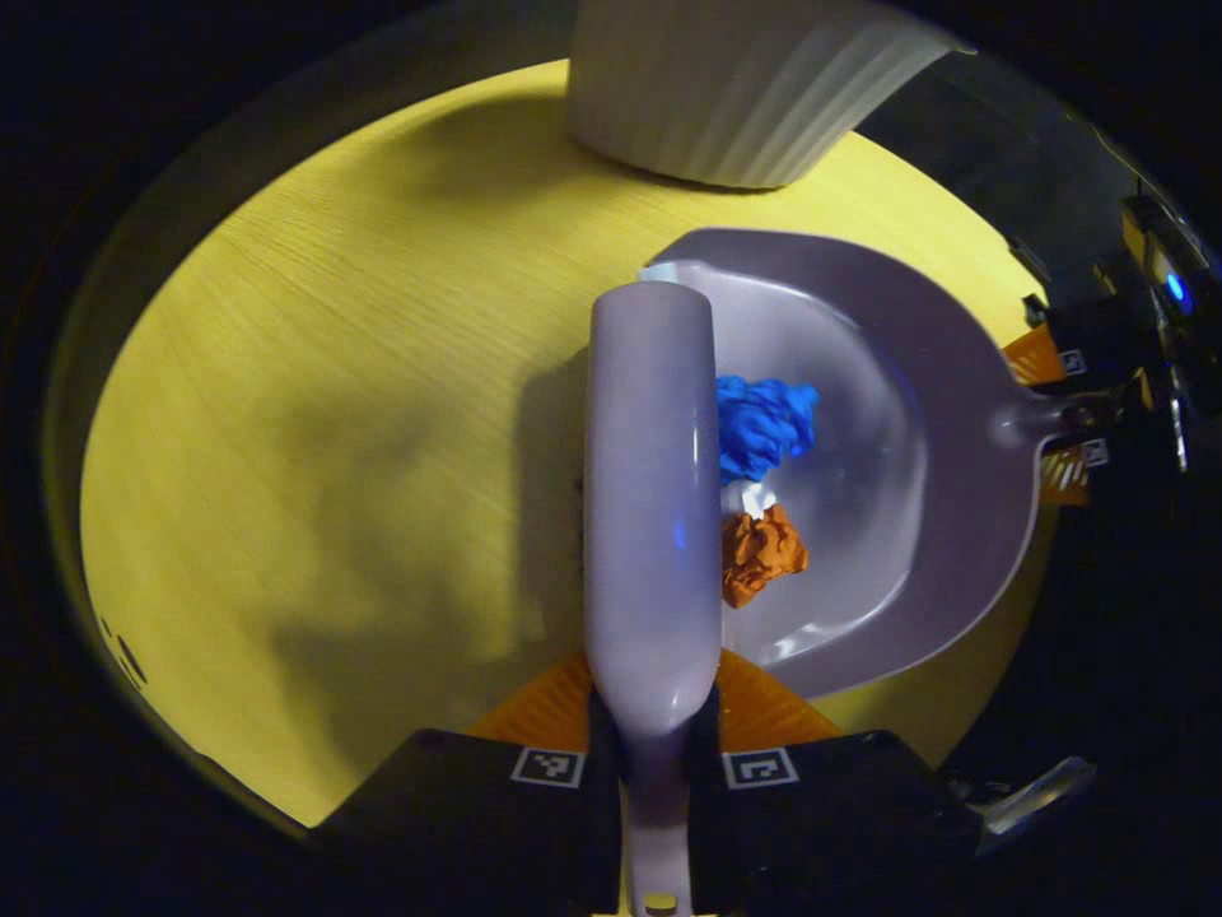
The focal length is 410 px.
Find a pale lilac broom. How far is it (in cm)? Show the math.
Pixel: (653, 483)
Endpoints: (584, 601), (719, 599)
Apparent size = √((719 - 584)² + (601 - 599)²) = 135 px
Real size ≈ 3.7 cm
Distance = focal length · real size / apparent size = 410 · 3.7 / 135 = 11.2 cm
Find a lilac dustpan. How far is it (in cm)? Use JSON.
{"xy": [918, 459], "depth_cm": 17.9}
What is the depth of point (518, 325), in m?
0.16
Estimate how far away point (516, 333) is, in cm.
16.3
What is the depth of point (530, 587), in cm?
15.6
